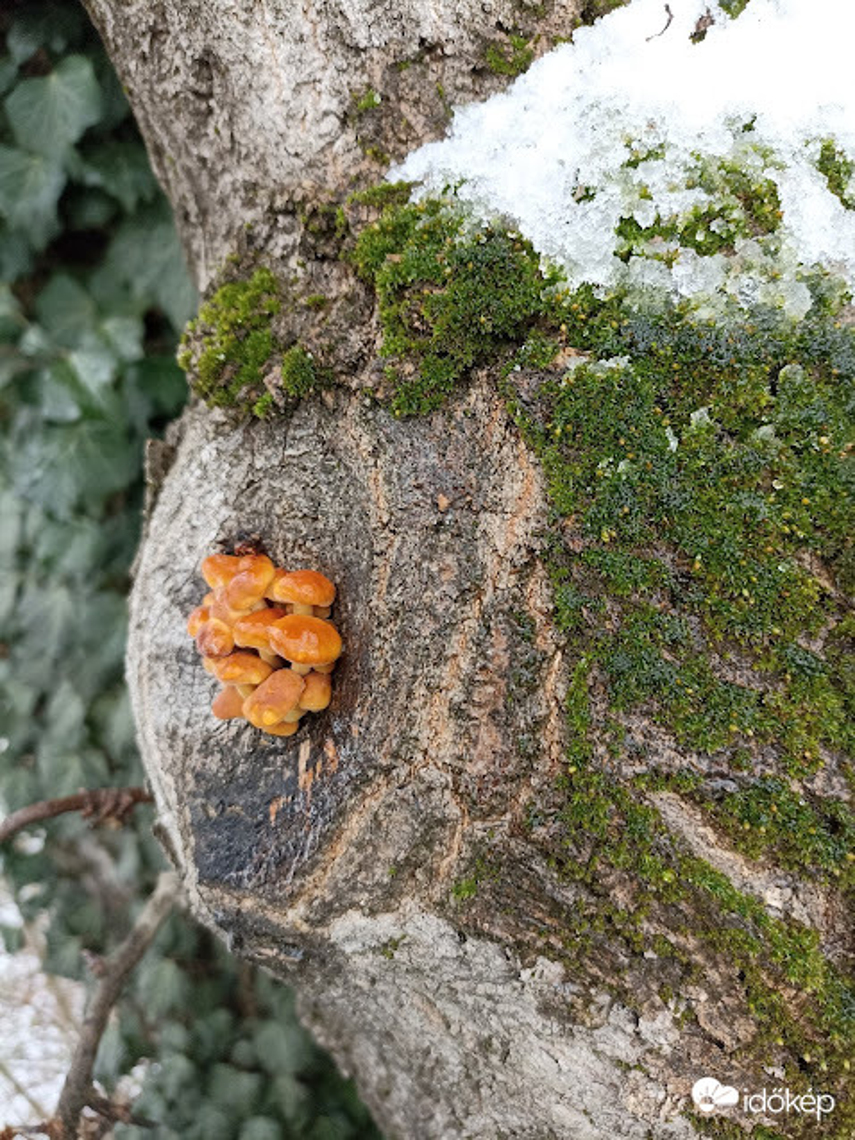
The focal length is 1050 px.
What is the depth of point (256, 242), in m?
0.29
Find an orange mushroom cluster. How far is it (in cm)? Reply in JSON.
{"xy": [267, 639], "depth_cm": 26.6}
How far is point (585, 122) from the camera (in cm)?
25.4
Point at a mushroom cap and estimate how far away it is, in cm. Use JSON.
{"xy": [304, 639], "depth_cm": 26.3}
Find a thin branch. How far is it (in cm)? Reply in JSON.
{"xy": [110, 997], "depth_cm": 39.8}
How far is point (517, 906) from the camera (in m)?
0.26
